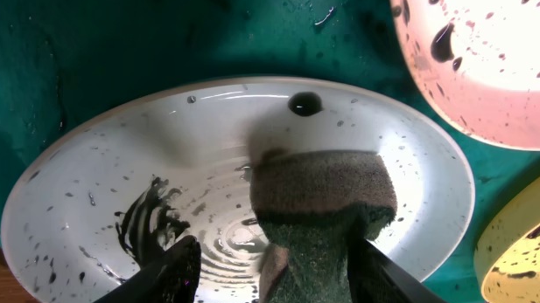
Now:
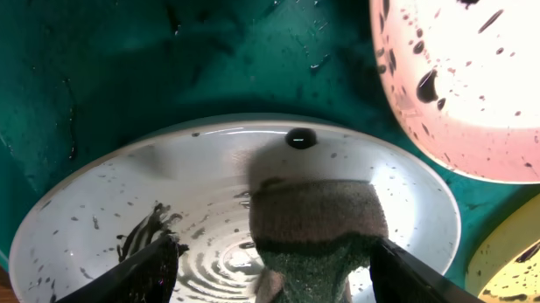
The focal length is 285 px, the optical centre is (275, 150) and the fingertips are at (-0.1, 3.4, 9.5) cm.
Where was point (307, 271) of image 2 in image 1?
[311, 244]
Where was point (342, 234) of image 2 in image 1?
[348, 204]
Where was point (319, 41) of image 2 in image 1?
out of view
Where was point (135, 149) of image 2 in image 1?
[127, 115]
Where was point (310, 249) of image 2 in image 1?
[314, 219]
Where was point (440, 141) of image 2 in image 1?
[456, 104]
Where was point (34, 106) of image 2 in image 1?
[16, 71]
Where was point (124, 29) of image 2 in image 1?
out of view
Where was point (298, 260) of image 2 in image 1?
[302, 232]
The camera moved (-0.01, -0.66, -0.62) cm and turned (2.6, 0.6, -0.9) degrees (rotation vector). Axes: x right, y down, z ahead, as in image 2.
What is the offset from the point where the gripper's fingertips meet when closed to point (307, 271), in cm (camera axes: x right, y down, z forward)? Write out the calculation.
In image 1: (311, 244)
Lens distortion: small, but the point shifts too little to triangulate reliably
Estimated depth ≈ 9.9 cm
Right of the camera = (x − centre x) × depth / focal length = (307 − 275) × 9.9 / 285 = 1.1 cm
Down from the camera = (y − centre y) × depth / focal length = (271 − 150) × 9.9 / 285 = 4.2 cm
Offset = (right, down, depth) − fingertips = (1.1, 4.2, 9.9) − (-0.1, 3.4, 9.5) = (1.2, 0.8, 0.4) cm
Between the fingers? yes
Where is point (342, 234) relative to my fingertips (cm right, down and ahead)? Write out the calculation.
In image 1: (348, 204)
Lens distortion: small
Corrected for the turn = (348, 204) rotated by (-2.6, -0.6, 0.9) degrees = (345, 218)
Parallax in y = 218 − 234 = -16 px
Pixels from centre = 218 − 150 = 68 px
Depth = (focal length × move down − pixels from centre × move ahead) / parallax = (285 × (-0.66) − 68 × (-0.62)) / (-16) = (-188.1 − (-42.16)) / (-16) = -145.94 / (-16) = 9.1 cm
Right of the camera = (x − centre x) × depth / focal length = (342 − 275) × 9.1 / 285 = 2.1 cm
Down from the camera = (y − centre y) × depth / focal length = (234 − 150) × 9.1 / 285 = 2.7 cm
Offset = (right, down, depth) − fingertips = (2.1, 2.7, 9.1) − (-0.1, 3.4, 9.5) = (2.2, -0.7, -0.4) cm
Between the fingers? maybe
